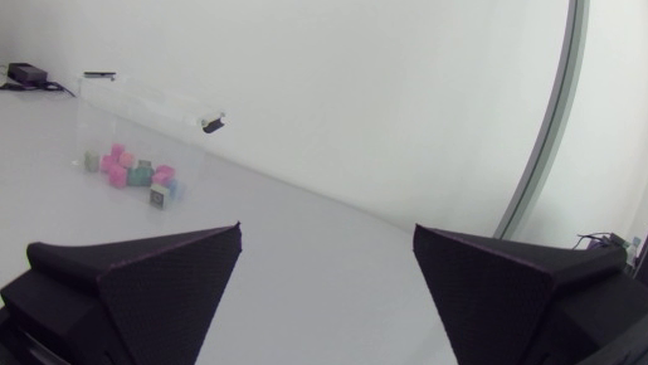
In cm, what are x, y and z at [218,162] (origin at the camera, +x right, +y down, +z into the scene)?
(-29.2, -5.0, 75.2)

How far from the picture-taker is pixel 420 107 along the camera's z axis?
2.510 ft

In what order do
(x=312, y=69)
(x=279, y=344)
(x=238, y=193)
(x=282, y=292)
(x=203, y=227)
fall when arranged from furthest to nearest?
(x=312, y=69)
(x=238, y=193)
(x=203, y=227)
(x=282, y=292)
(x=279, y=344)

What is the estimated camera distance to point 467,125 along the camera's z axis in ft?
2.558

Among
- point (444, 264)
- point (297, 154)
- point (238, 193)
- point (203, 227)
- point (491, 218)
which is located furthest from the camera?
point (491, 218)

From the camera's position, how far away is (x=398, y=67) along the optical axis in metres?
0.732

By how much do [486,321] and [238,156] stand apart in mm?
810

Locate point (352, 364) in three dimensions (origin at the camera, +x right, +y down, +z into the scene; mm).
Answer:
(33, 220, 293)

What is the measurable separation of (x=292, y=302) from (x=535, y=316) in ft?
1.203

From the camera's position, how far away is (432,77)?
738 millimetres

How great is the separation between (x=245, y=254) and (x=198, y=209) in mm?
141

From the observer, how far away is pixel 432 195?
0.845 metres

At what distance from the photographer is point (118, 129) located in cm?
34.0

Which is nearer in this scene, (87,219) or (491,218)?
(87,219)

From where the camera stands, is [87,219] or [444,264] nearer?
[444,264]

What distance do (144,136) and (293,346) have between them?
340 mm

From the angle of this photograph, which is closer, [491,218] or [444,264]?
[444,264]

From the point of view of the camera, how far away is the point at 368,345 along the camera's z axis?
332 mm

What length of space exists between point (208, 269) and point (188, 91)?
2.679ft

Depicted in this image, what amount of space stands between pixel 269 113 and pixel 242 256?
0.462 m

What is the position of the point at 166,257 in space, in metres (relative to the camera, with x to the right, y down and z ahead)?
(-0.037, 0.018, 0.059)

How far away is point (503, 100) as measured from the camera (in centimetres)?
75.4

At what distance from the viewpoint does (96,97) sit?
0.318 m
